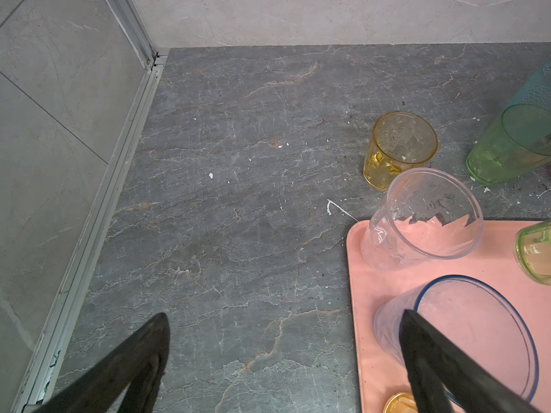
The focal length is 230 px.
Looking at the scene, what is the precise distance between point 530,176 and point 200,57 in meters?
0.668

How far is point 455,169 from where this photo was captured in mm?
373

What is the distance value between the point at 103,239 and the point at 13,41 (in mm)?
273

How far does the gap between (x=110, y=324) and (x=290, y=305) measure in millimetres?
240

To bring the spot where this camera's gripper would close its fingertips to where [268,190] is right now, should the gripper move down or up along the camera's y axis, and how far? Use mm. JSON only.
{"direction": "up", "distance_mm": 73}

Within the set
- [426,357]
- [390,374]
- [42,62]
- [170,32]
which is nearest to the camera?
[426,357]

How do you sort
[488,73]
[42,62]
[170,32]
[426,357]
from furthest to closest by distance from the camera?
1. [170,32]
2. [488,73]
3. [42,62]
4. [426,357]

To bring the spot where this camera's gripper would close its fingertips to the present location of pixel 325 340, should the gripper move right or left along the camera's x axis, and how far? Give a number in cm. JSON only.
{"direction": "right", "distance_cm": 6.1}

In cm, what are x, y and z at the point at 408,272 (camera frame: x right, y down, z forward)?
(18.4, 8.4, 31.5)

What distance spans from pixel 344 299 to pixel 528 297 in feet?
0.789

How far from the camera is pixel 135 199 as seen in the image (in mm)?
392

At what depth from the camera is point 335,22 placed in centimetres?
49.1

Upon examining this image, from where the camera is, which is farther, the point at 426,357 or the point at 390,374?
the point at 390,374

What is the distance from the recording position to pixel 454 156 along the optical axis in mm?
382

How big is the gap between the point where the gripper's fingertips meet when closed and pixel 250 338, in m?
0.237

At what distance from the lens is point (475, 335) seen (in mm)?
200

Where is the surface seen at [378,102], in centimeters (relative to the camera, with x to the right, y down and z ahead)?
(20.4, -19.1, 43.7)

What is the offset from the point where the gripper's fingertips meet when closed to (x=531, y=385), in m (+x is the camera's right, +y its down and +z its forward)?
(0.170, 0.067, 0.058)

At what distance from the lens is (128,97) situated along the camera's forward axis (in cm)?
52.8

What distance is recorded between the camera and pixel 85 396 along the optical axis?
6.5cm

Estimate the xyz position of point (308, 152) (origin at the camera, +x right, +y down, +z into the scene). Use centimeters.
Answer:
(5.9, -9.1, 40.4)

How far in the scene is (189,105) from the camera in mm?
466

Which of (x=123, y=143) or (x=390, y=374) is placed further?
(x=123, y=143)

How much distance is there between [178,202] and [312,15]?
18.21 inches

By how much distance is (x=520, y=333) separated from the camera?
0.166 m

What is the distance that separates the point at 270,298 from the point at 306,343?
0.067 meters

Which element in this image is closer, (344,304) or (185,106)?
(344,304)
